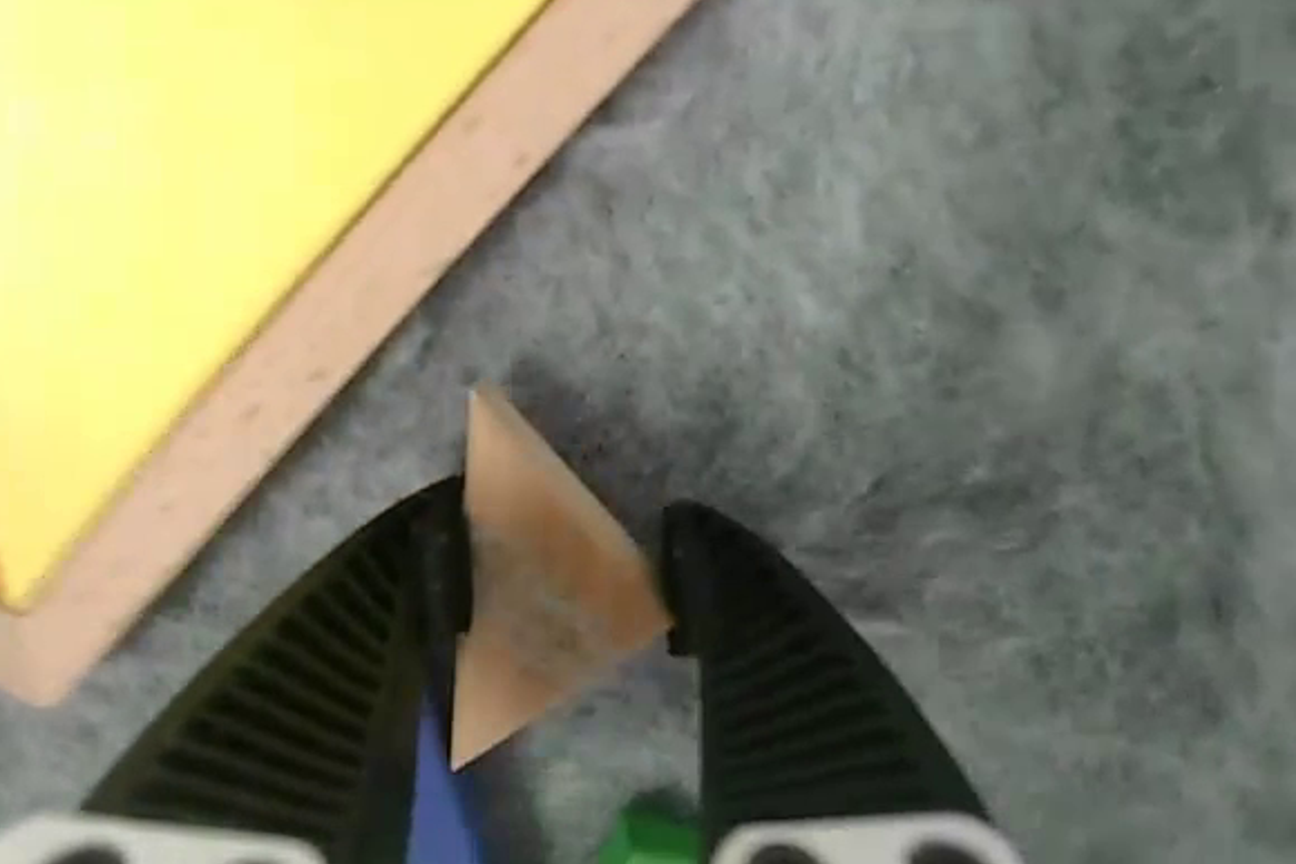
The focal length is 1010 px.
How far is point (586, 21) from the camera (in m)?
0.118
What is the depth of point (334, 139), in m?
0.122
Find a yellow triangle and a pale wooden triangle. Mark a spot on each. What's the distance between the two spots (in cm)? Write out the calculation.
Yellow triangle: at (137, 123), depth: about 12.0 cm
Pale wooden triangle: at (568, 603), depth: about 12.1 cm
Difference in the image plane: about 7.6 cm
Depth difference = 12.1 - 12.0 = 0.1 cm
Straight-line distance = sqrt(difference in the image plane^2 + depth difference^2) = sqrt(7.6^2 + 0.1^2) = 7.6 cm
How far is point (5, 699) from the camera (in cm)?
14.7
